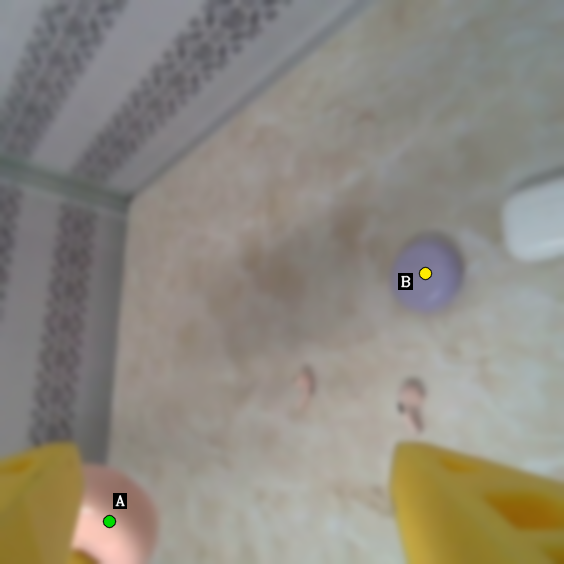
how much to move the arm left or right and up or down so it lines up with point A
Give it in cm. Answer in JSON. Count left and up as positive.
{"left_cm": 4, "up_cm": -6}
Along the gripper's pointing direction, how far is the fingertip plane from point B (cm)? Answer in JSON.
{"estimate_cm": 22}
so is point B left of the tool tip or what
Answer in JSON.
{"estimate": false}
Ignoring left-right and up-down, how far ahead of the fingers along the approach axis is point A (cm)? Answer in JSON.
{"estimate_cm": 4}
